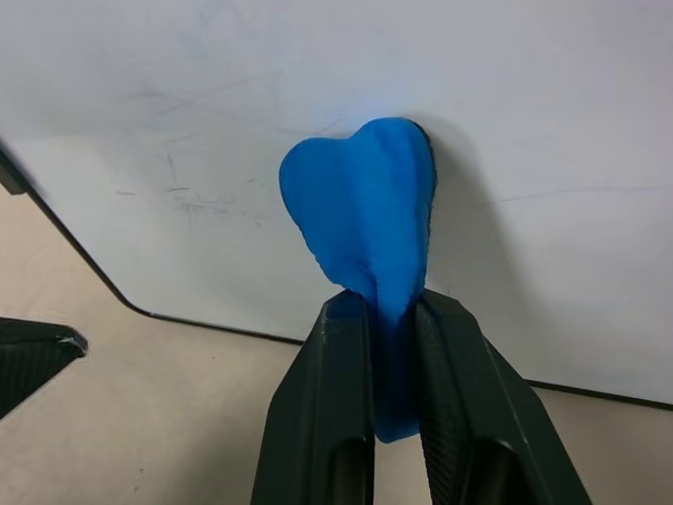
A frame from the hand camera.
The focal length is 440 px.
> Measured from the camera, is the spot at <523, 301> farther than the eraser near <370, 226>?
Yes.
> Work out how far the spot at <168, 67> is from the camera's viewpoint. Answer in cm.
10.2 cm.
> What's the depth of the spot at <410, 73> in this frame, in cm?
9.2 cm.
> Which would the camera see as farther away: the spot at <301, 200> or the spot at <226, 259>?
The spot at <226, 259>.
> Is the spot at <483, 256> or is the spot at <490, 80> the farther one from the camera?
The spot at <483, 256>.
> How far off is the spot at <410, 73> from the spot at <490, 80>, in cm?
1.6 cm.
